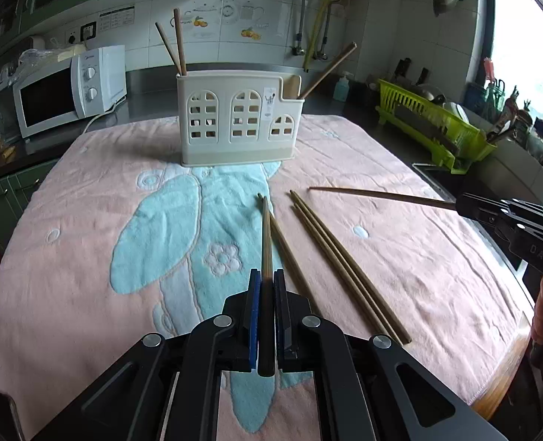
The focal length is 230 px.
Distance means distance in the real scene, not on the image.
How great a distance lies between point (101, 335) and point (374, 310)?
254mm

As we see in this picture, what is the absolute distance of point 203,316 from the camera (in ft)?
0.583

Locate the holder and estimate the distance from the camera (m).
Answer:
[236,114], 0.304 m

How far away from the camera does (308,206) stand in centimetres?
29.5

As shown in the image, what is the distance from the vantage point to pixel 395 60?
2.892ft

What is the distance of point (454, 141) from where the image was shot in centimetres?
51.4

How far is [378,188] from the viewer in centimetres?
36.2

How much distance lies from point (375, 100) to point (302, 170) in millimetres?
860

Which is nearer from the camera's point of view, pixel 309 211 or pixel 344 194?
pixel 309 211

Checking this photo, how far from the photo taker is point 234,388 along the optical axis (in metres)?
0.137

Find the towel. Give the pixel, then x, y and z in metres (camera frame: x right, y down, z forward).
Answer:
[80, 200], at (-0.280, -0.029, 0.249)

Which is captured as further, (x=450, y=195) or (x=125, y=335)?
(x=450, y=195)

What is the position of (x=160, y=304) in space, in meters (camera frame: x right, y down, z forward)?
(-0.098, 0.075, 0.177)

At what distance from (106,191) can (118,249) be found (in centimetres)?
12.1

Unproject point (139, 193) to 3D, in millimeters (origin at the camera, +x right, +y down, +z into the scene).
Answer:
(-183, -37, 279)

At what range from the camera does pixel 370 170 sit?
1.346 ft

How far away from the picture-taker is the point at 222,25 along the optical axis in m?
0.751

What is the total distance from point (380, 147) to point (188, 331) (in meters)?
0.571

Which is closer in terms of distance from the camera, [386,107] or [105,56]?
[105,56]
